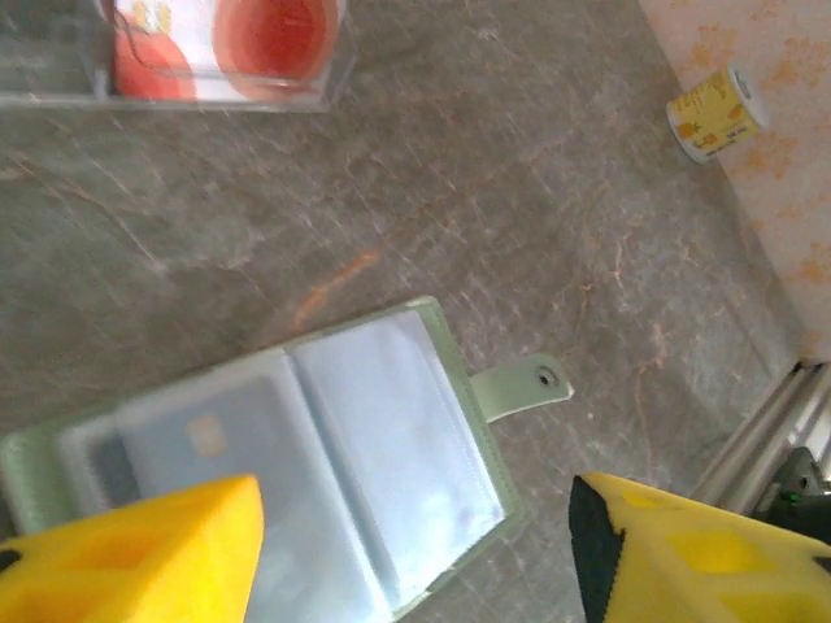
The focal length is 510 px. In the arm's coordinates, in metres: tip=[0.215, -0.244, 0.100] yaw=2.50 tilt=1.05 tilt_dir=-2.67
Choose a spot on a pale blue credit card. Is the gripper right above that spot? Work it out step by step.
Pale blue credit card: pixel (194, 448)
Going straight down, the gripper lands at: (243, 522)
Gap right in the image ≈ -0.019 m
Gap up in the image ≈ 0.021 m
Image right, in the arm's axes = (cos(yaw), sin(yaw)) = (cos(2.50), sin(2.50)) = (-0.801, 0.598)
Image up, in the arm's axes = (-sin(yaw), cos(yaw)) = (-0.598, -0.801)
Move = gap right · image right + gap up · image up = -0.019 · (-0.801, 0.598) + 0.021 · (-0.598, -0.801) = (0.003, -0.028) m
New position = tip + move = (0.215, -0.244) + (0.003, -0.028) = (0.218, -0.272) m
Length of the move = √(0.003² + (-0.028)²) = 0.028 m
Lined up (within 0.02 m)? 0.028 ≥ 0.02, so no
